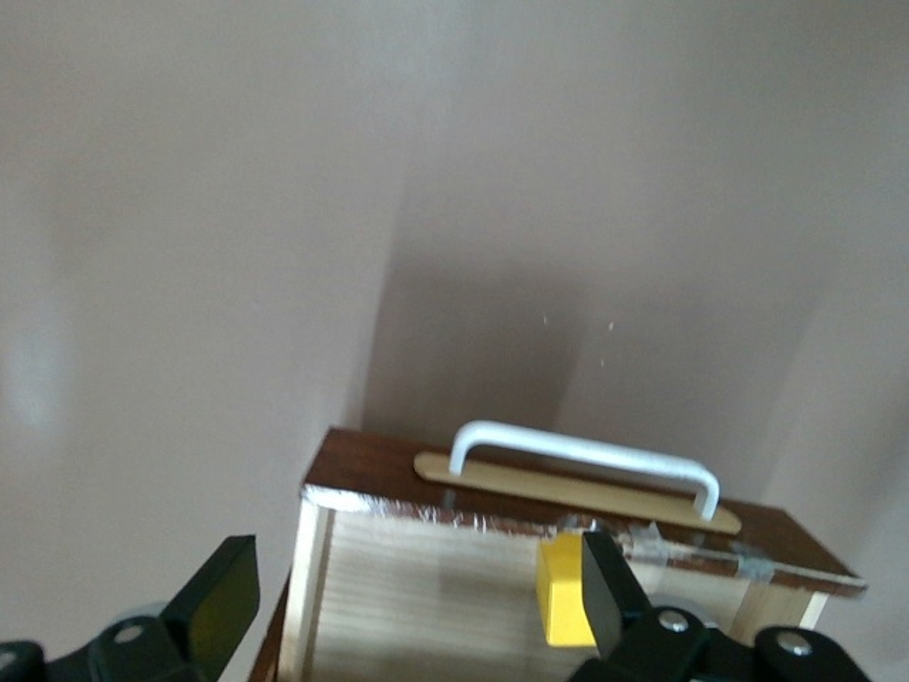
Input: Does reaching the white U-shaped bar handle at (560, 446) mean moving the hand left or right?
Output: Easy: right.
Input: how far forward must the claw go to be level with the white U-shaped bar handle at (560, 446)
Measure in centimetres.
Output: Looks like 15.5cm.
